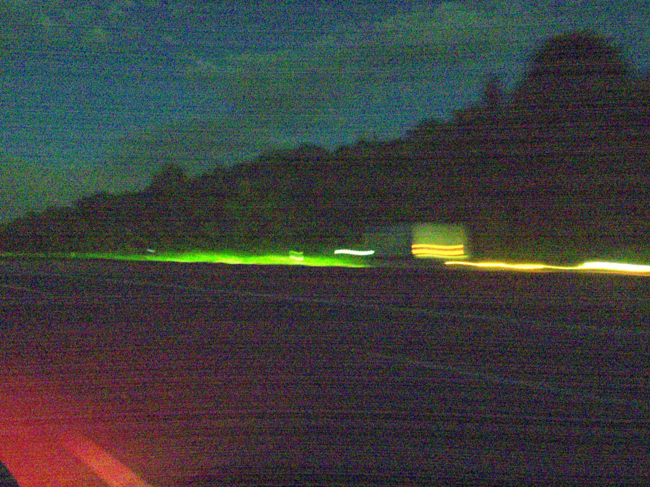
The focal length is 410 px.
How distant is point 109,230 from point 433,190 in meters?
56.3

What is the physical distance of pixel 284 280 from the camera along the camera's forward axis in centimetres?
1307

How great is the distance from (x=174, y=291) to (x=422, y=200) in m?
23.6

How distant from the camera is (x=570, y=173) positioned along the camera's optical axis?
2848 cm

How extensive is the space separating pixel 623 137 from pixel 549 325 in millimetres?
24198

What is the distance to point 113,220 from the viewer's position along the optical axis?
61.9m

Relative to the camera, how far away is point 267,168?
43397 millimetres

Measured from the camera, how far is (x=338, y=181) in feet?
126

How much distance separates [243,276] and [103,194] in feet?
199

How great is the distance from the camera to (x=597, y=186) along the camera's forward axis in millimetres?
27161

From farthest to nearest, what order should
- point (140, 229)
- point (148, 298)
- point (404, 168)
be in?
point (140, 229)
point (404, 168)
point (148, 298)

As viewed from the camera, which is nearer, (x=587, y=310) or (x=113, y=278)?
(x=587, y=310)

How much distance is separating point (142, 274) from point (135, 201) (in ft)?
156

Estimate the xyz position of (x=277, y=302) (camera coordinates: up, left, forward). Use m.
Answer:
(-1.53, 1.29, 10.80)

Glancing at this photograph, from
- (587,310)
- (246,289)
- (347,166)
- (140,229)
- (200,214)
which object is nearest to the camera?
(587,310)

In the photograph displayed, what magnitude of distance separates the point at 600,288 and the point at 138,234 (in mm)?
64907

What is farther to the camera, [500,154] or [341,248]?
[341,248]

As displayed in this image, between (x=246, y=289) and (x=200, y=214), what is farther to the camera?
(x=200, y=214)

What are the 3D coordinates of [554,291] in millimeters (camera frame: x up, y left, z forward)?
(-951, -4629, 8618)

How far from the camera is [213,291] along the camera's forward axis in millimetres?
13303

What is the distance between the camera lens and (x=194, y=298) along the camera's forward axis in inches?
460

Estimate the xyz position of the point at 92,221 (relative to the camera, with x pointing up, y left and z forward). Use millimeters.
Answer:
(3726, 40015, 66761)

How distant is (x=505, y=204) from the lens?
31.8 m
